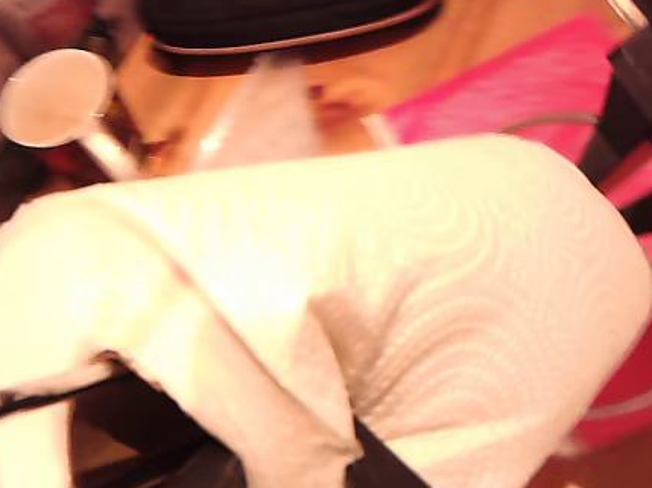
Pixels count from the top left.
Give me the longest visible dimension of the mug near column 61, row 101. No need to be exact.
About 94 mm, I think.
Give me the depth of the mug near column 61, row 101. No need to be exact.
478 mm from the camera.
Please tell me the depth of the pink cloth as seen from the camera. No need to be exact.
Close to 464 mm.
